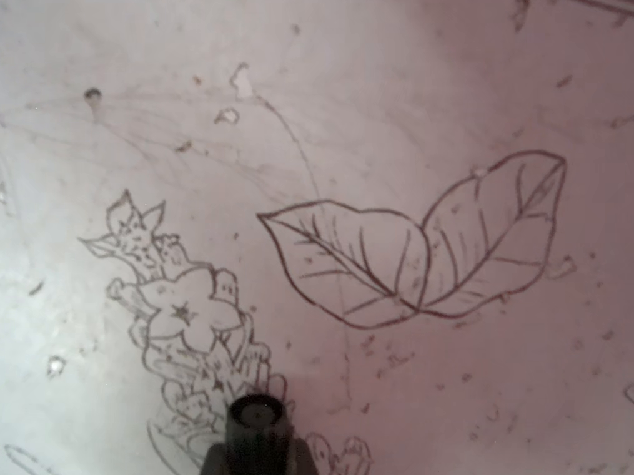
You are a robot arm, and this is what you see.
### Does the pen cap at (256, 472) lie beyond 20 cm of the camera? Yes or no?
No

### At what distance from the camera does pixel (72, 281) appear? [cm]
Around 8.3 cm

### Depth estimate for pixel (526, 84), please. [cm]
Around 9.5 cm

